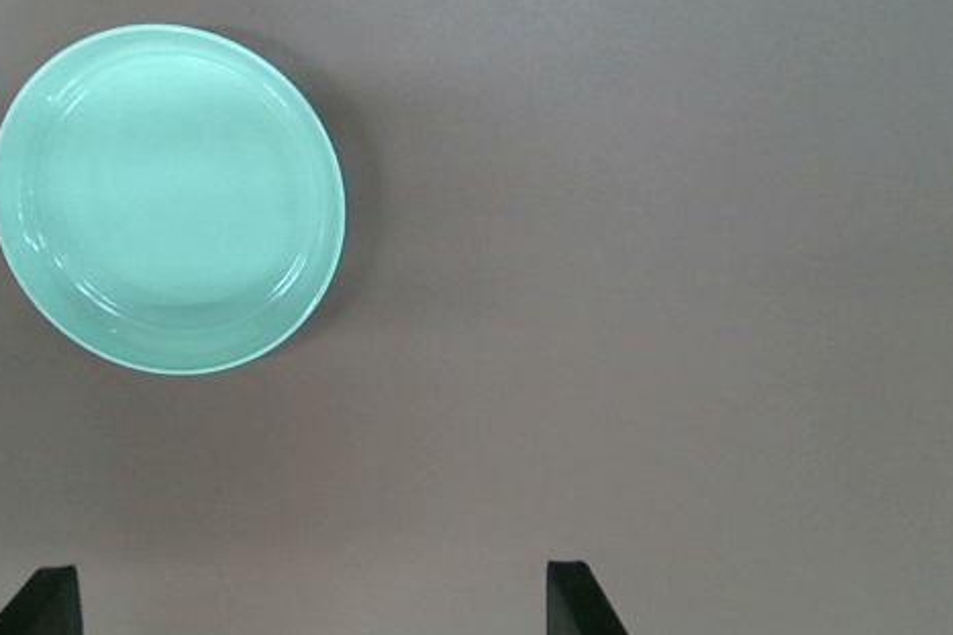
The sideways and vertical offset from the gripper's axis to the green plate near 172,197 is 9.9 centimeters left and 7.8 centimeters up.
From the lens, the green plate near 172,197 is about 45.9 centimeters away.
